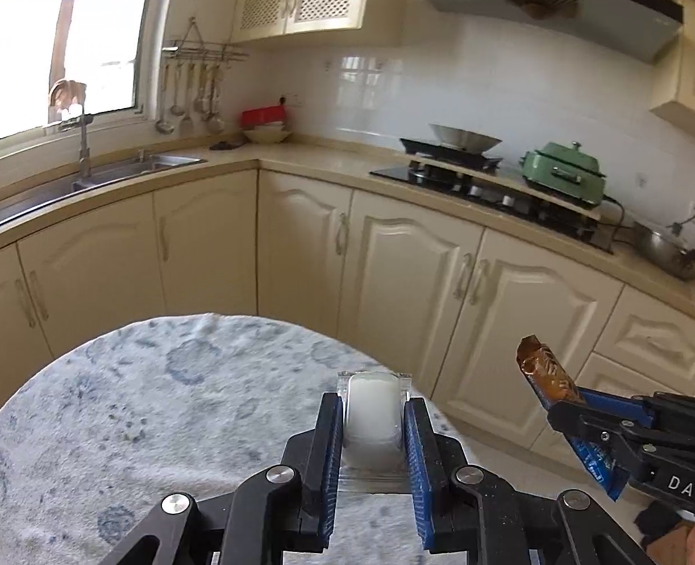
Q1. Is the stove seen at (x=484, y=175) more remote from the camera than the blue-white mottled cloth seen at (x=115, y=431)?
a: Yes
b: No
A1. a: Yes

Q2. Is the wrapper seen at (x=546, y=374) more remote from the camera than the sink seen at (x=86, y=181)?
a: Yes
b: No
A2. b: No

Q3. Is the spot at (x=320, y=46) more remote from the camera than the spot at (x=433, y=176)?
a: Yes
b: No
A3. a: Yes

Q4. Is the spot at (x=68, y=235) more remote from the camera than the spot at (x=237, y=107)?
a: No
b: Yes
A4. a: No

Q5. Is the spot at (x=149, y=131) more remote from the camera than the spot at (x=450, y=173)?
a: No
b: Yes
A5. b: Yes

